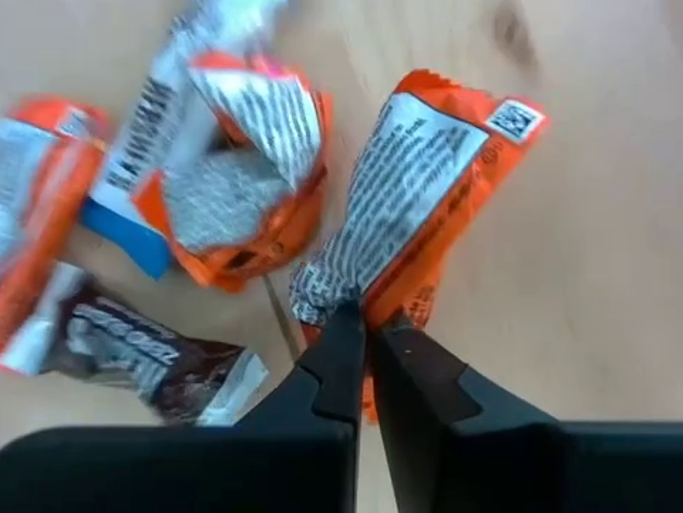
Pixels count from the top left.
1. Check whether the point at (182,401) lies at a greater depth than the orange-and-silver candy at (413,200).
Yes
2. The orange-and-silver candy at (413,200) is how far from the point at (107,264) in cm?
9.5 centimeters
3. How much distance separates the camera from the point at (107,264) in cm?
13.4 centimeters
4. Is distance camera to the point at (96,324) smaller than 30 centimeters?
Yes
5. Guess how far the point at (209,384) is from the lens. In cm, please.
11.1 centimeters
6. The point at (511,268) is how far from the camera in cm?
11.8 centimeters
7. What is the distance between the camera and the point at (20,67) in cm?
14.0 centimeters
